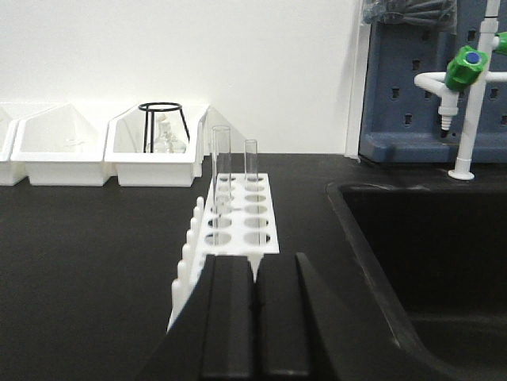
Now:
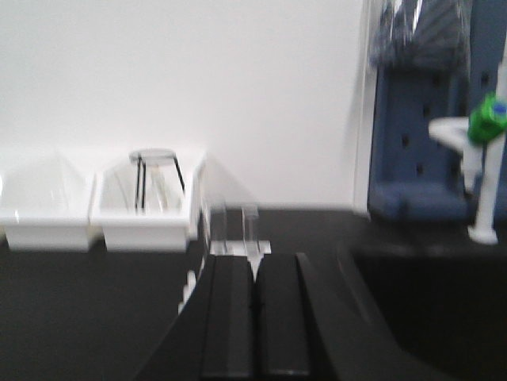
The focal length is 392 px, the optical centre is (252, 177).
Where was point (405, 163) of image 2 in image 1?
[394, 114]
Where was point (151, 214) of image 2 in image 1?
[159, 156]
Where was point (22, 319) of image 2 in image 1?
[54, 237]
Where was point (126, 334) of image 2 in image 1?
[145, 247]
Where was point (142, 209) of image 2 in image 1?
[151, 151]
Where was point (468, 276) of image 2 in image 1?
[445, 212]
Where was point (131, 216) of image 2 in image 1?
[141, 157]
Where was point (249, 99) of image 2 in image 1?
[249, 52]
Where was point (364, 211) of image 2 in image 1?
[355, 159]
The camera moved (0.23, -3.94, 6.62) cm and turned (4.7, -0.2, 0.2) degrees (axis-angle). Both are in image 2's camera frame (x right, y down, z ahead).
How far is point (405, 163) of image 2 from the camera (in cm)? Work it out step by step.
In image 1: (394, 114)
Lens distortion: small
Without the rotation = (394, 114) rotated by (-4.7, 0.2, -0.2) degrees = (394, 146)
Shift in y = 146 − 163 = -17 px
Pixels from centre = 146 − 177 = -31 px
Depth = (focal length × move down − pixels from centre × move ahead) / shift = (392 × (-3.94) − (-31) × 6.62) / (-17) = (-1544.48 − (-205.22)) / (-17) = -1339.26 / (-17) = 78.8 cm
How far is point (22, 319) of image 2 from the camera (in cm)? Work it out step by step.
In image 1: (54, 237)
Lens distortion: small
Without the rotation = (54, 237) rotated by (-4.7, 0.2, -0.2) degrees = (53, 271)
Shift in y = 271 − 319 = -48 px
Pixels from centre = 271 − 177 = 94 px
Depth = (focal length × move down − pixels from centre × move ahead) / shift = (392 × (-3.94) − 94 × 6.62) / (-48) = (-1544.48 − 622.28) / (-48) = -2166.76 / (-48) = 45.1 cm
